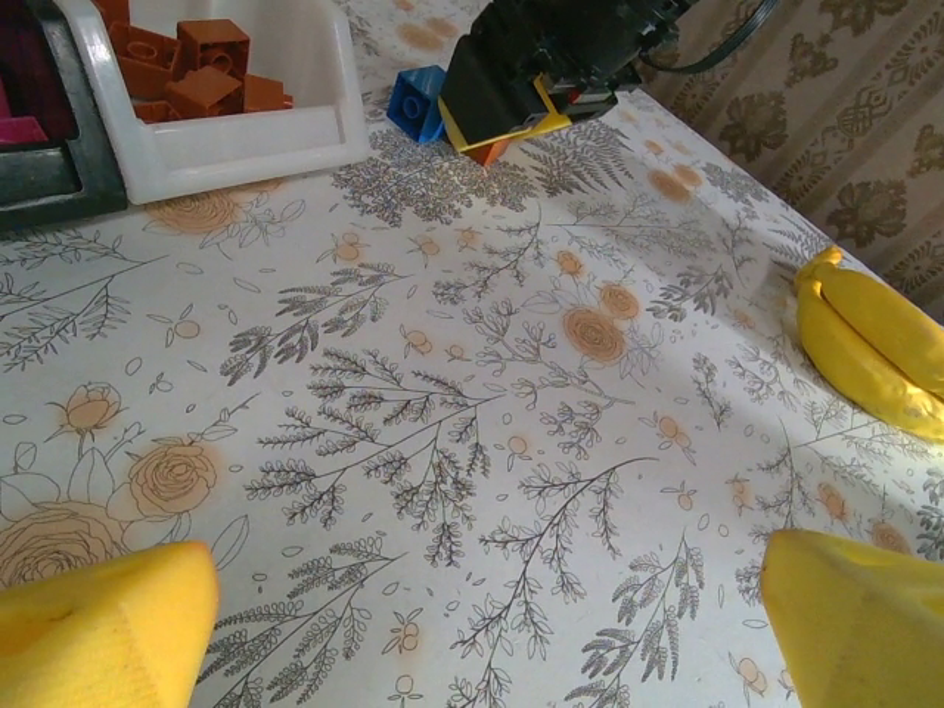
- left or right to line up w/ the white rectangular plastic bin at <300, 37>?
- Left
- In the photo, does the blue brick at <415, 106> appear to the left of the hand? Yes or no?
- Yes
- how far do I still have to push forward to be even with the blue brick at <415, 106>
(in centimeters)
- 33.9cm
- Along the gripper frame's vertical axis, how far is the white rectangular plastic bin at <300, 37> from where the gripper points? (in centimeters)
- 9.1cm up
